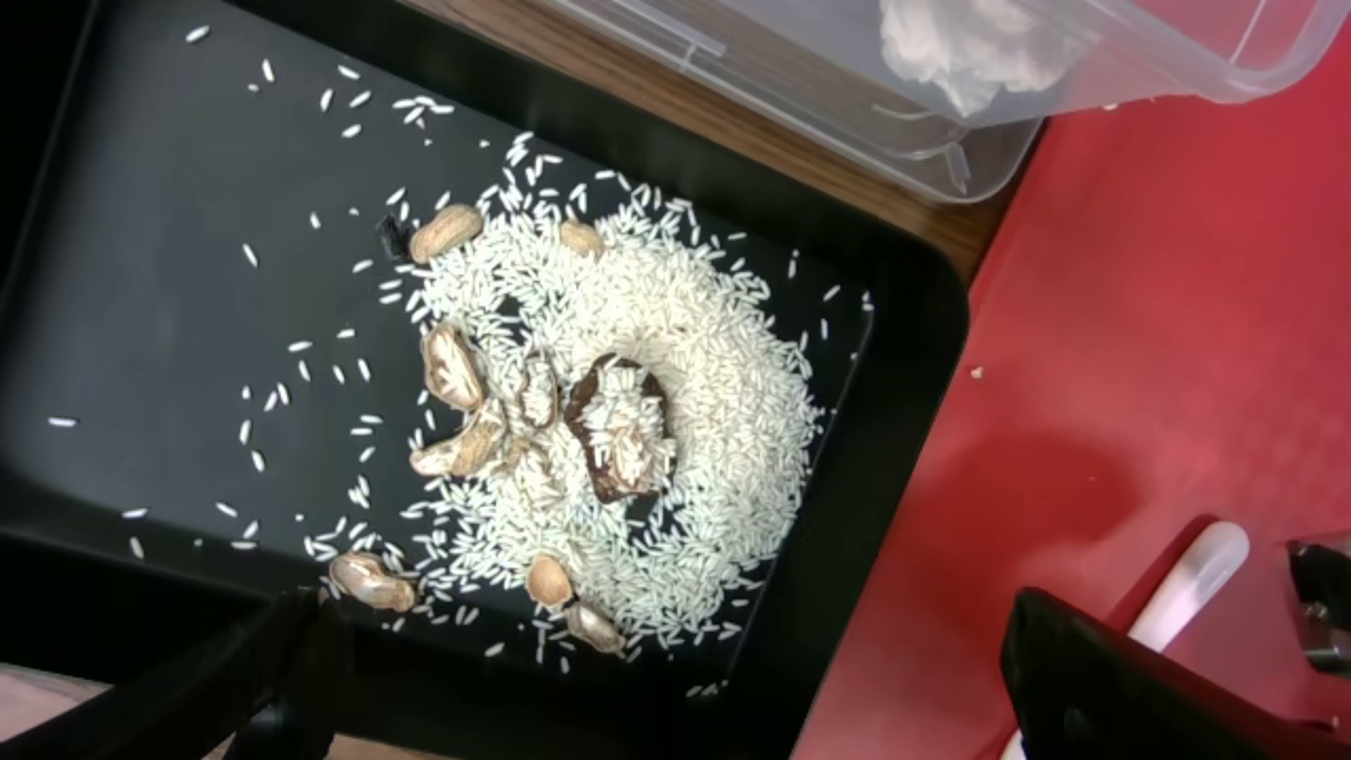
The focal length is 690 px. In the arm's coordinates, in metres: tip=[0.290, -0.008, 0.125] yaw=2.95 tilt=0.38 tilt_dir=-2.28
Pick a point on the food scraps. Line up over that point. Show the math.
Food scraps: at (602, 423)
Where the gripper would land: (603, 454)
Offset right in the image ≈ 0.000 m
Offset up in the image ≈ 0.009 m
Image right, in the arm's axes = (cos(yaw), sin(yaw)) = (cos(2.95), sin(2.95)) = (-0.982, 0.190)
Image up, in the arm's axes = (-sin(yaw), cos(yaw)) = (-0.190, -0.982)
Move = offset right · image right + offset up · image up = 0.000 · (-0.982, 0.190) + 0.009 · (-0.190, -0.982) = (-0.002, -0.009) m
New position = tip + move = (0.290, -0.008) + (-0.002, -0.009) = (0.288, -0.017) m
Distance to move = √((-0.002)² + (-0.009)²) = 0.009 m
Lined up already (within 0.02 m)? 0.009 < 0.02, so yes
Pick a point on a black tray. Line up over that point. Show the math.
Black tray: at (127, 252)
Where the gripper would land: (603, 454)
Offset right in the image ≈ -0.131 m
Offset up in the image ≈ 0.057 m
Image right, in the arm's axes = (cos(yaw), sin(yaw)) = (cos(2.95), sin(2.95)) = (-0.982, 0.190)
Image up, in the arm's axes = (-sin(yaw), cos(yaw)) = (-0.190, -0.982)
Move = offset right · image right + offset up · image up = -0.131 · (-0.982, 0.190) + 0.057 · (-0.190, -0.982) = (0.118, -0.081) m
New position = tip + move = (0.290, -0.008) + (0.118, -0.081) = (0.408, -0.089) m
Distance to move = √(0.118² + (-0.081)²) = 0.143 m
Lined up already (within 0.02 m)? 0.143 ≥ 0.02, so no
